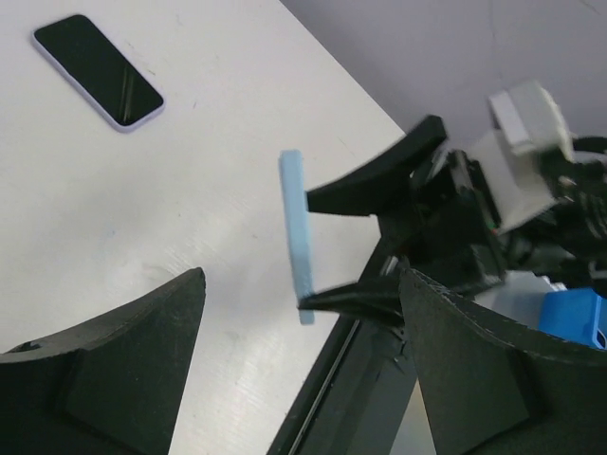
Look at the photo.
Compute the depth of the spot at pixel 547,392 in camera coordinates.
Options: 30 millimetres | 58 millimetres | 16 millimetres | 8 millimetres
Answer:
58 millimetres
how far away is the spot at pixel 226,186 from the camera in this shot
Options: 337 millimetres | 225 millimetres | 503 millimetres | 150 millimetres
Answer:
503 millimetres
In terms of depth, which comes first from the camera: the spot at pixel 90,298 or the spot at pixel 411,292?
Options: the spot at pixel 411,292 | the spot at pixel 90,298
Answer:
the spot at pixel 411,292
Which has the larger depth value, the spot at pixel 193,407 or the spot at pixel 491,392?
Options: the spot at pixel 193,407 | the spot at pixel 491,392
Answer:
the spot at pixel 193,407
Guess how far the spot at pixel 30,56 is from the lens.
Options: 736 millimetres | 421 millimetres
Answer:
421 millimetres
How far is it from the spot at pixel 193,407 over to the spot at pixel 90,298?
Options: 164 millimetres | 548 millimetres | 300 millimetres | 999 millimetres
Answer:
164 millimetres
